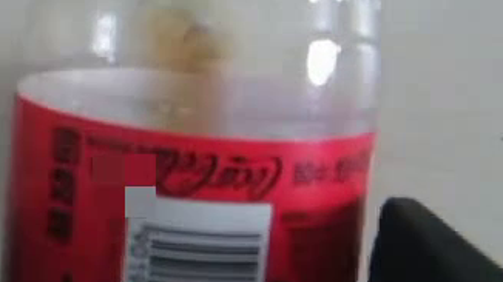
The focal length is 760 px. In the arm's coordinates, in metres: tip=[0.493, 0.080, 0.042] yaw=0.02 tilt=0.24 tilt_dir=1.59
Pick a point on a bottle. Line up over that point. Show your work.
Bottle: at (195, 128)
Where the gripper would land: (178, 252)
Offset right in the image ≈ 0.001 m
Offset up in the image ≈ 0.024 m
Image right, in the arm's axes = (cos(yaw), sin(yaw)) = (cos(0.02), sin(0.02)) = (1.000, 0.020)
Image up, in the arm's axes = (-sin(yaw), cos(yaw)) = (-0.020, 1.000)
Move = offset right × image right + offset up × image up = 0.001 × (1.000, 0.020) + 0.024 × (-0.020, 1.000) = (0.001, 0.024) m
New position = tip + move = (0.493, 0.080) + (0.001, 0.024) = (0.494, 0.104) m
Distance to move = √(0.001² + 0.024²) = 0.024 m
Lined up to begin with (within 0.02 m)? 0.024 ≥ 0.02, so no
